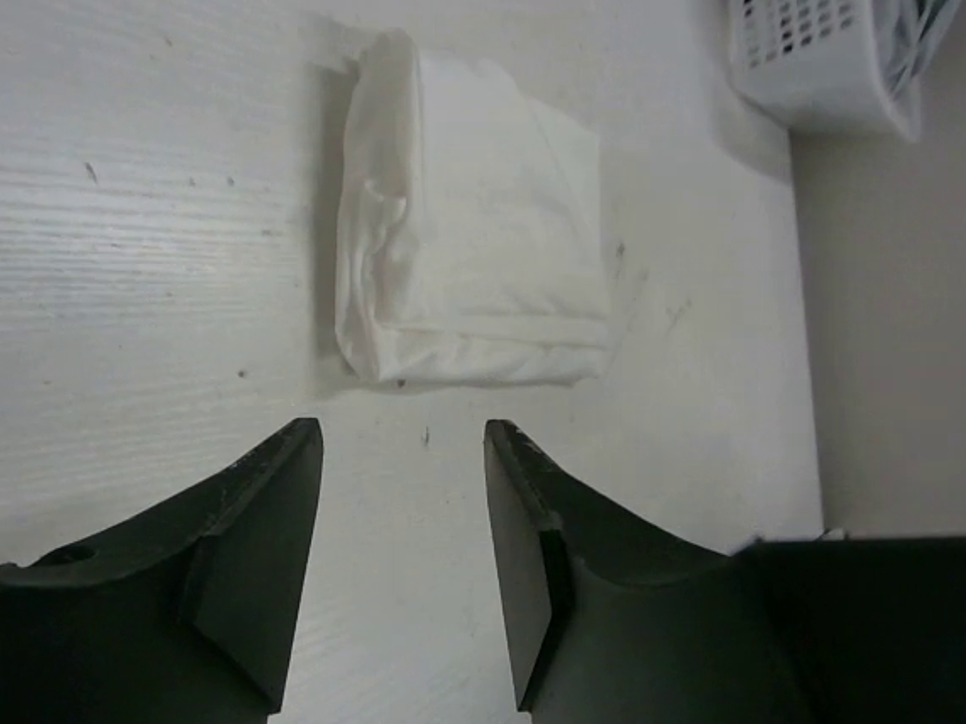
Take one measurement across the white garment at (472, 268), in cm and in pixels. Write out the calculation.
Physical span ≈ 12.3 cm
Edge pixels: (472, 61), (472, 381)
Span in pixels = 381 − 61 = 320 px
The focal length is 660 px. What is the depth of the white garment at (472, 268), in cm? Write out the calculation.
Distance from the camera = focal length × physical span / span in pixels = 660 × 12.3 / 320 = 25.4 cm
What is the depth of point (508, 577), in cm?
11.8
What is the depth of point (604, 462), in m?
0.370
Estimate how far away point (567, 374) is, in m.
0.327
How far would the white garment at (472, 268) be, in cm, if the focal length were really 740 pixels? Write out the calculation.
Distance from the camera = focal length × physical span / span in pixels = 740 × 12.3 / 320 = 28.4 cm
